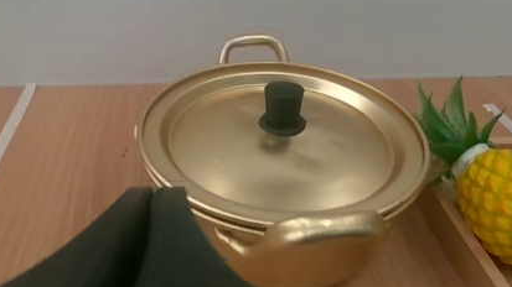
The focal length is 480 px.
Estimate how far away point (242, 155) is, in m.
0.272
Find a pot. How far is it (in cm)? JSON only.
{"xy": [296, 161], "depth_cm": 26.5}
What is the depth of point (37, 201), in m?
0.344
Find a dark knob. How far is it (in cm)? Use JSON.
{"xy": [283, 120], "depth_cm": 28.2}
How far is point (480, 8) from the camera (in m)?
0.476
